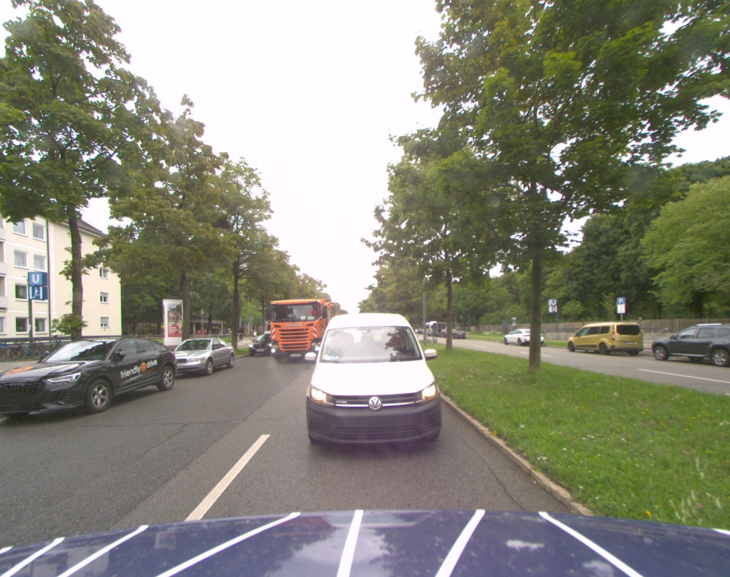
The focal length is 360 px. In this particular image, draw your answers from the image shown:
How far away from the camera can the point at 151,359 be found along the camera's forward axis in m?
9.17

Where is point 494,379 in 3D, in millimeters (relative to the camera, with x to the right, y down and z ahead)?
(3274, 2334, 8945)

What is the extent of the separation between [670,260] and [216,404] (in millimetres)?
36546

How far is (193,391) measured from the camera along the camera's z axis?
1013 centimetres

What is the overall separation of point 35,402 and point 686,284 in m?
40.2

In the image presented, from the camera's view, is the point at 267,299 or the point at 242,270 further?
the point at 267,299

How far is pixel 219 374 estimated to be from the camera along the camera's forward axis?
14199 mm

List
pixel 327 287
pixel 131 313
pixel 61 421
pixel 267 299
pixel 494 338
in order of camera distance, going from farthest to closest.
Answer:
pixel 327 287 → pixel 131 313 → pixel 494 338 → pixel 267 299 → pixel 61 421

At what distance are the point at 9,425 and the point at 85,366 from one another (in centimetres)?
167

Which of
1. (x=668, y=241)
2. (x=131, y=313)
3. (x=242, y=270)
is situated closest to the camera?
(x=242, y=270)

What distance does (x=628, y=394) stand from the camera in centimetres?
725

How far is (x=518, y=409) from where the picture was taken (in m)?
5.83

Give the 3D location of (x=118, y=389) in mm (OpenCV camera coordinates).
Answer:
(-5460, 2244, 7641)

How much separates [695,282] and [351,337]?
108 ft

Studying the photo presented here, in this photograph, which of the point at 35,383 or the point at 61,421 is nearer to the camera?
the point at 35,383

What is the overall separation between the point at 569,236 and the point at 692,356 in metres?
12.4

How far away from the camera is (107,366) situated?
760cm

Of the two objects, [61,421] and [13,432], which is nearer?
[13,432]

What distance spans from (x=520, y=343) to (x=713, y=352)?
16.5 meters

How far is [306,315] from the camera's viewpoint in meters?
17.0

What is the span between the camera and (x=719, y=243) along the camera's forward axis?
30535 mm

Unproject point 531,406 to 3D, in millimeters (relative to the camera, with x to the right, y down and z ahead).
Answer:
(2934, 2093, 6179)

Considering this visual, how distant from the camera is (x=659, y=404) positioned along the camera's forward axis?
6285 mm
